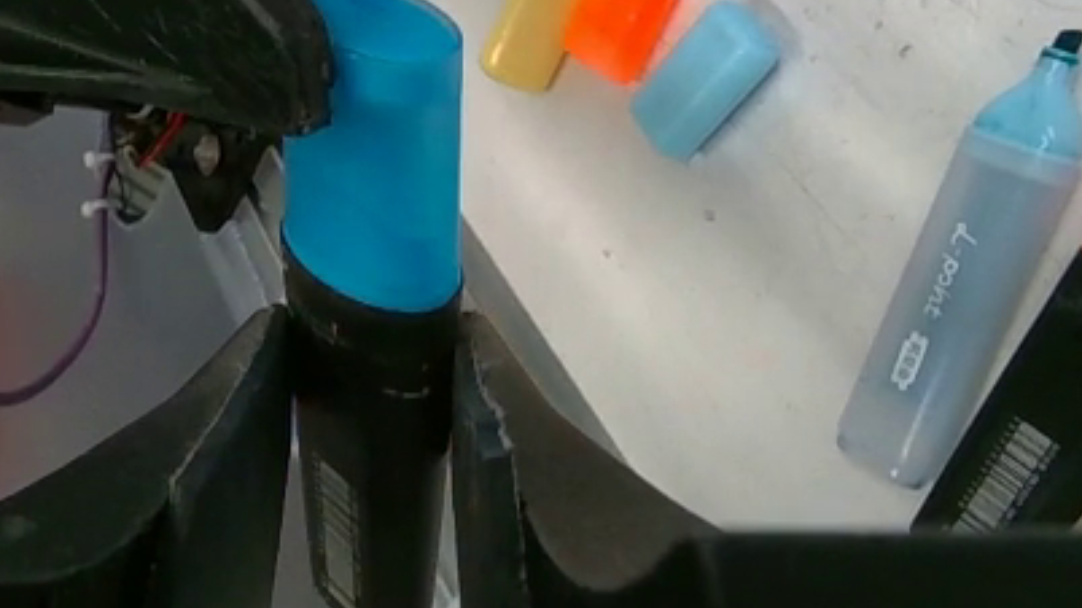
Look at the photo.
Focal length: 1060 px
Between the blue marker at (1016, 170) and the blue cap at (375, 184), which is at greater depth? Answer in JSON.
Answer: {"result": "blue marker"}
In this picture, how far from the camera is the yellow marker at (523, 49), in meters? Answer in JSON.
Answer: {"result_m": 0.326}
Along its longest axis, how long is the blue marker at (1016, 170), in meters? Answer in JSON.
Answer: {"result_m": 0.102}
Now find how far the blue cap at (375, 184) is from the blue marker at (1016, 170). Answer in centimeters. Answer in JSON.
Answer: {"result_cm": 16.0}
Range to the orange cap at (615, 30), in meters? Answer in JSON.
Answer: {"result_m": 0.301}
